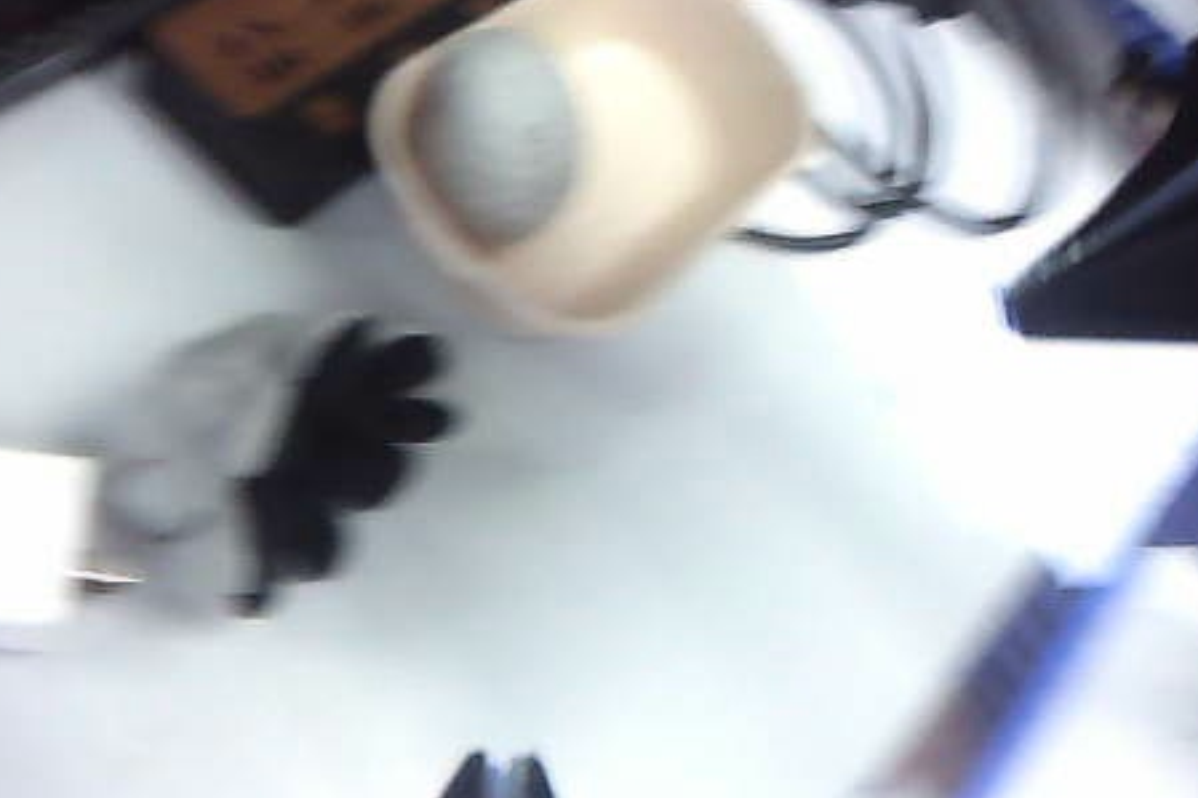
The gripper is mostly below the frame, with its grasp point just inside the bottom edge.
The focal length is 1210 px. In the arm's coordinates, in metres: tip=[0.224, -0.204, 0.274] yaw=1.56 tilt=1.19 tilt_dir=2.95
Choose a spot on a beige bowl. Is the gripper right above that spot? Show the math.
Beige bowl: pixel (689, 108)
Going straight down, the gripper lands: below the image
Error right in the image ≈ 0.142 m
Error up in the image ≈ 0.348 m
Image right, in the arm's axes = (cos(yaw), sin(yaw)) = (cos(1.56), sin(1.56)) = (0.011, 1.000)
Image up, in the arm's axes = (-sin(yaw), cos(yaw)) = (-1.000, 0.011)
Move = error right × image right + error up × image up = 0.142 × (0.011, 1.000) + 0.348 × (-1.000, 0.011) = (-0.346, 0.146) m
Goal = tip + move = (0.224, -0.204) + (-0.346, 0.146) = (-0.122, -0.058) m
Length of the move = √((-0.346)² + 0.146²) = 0.376 m
Lined up (within 0.02 m)? 0.376 ≥ 0.02, so no
